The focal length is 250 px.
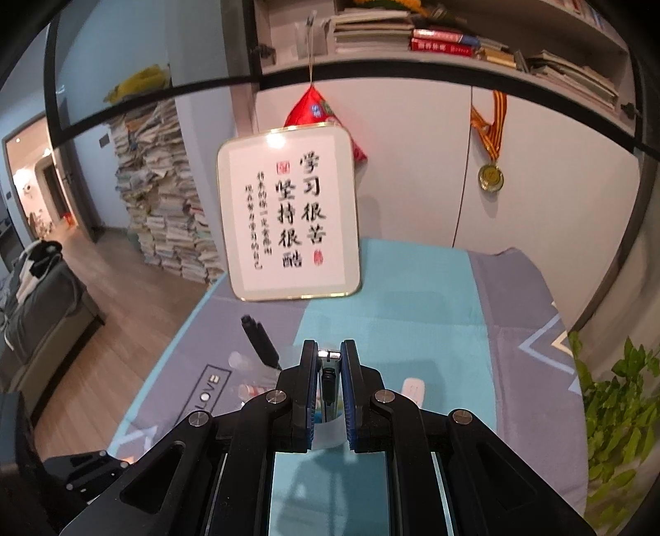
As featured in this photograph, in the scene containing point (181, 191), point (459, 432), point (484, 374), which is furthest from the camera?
point (181, 191)

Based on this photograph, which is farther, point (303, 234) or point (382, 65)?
point (382, 65)

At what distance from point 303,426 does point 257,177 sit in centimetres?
32.1

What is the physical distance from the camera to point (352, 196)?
1.050 feet

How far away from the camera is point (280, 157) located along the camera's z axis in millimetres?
308

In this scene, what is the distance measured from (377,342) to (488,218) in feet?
1.46

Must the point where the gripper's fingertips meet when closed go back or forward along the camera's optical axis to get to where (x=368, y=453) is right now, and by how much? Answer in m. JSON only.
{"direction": "forward", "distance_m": 0.071}

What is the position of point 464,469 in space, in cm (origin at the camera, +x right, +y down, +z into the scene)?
(3.6, 4.9, 4.6)

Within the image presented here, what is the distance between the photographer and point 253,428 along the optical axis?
0.06 meters

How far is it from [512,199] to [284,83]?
610 millimetres

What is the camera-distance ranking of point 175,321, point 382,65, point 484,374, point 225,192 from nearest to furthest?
point 484,374 → point 225,192 → point 382,65 → point 175,321

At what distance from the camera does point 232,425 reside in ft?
0.22

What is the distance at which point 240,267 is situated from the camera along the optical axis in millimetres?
352

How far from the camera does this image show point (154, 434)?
8.11 inches

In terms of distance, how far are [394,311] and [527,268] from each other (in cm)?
29.4

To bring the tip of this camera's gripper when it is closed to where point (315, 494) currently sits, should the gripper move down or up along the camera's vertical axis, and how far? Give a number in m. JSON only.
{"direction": "down", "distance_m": 0.157}

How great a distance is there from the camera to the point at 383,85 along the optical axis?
40.4 cm

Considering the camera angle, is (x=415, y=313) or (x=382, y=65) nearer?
(x=415, y=313)

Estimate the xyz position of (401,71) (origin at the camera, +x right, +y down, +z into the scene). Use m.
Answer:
(0.157, -0.445, 0.383)

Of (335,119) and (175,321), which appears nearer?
(335,119)

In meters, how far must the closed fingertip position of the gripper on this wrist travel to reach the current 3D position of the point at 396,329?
0.20

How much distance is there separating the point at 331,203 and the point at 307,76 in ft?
1.33

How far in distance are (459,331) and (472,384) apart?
77 mm

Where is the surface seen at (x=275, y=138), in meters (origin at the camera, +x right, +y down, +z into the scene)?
(-0.071, -0.194, 0.300)

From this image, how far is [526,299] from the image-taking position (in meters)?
0.32

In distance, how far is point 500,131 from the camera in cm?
36.5

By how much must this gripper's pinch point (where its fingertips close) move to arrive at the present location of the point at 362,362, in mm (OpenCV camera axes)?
(39, 56, 151)
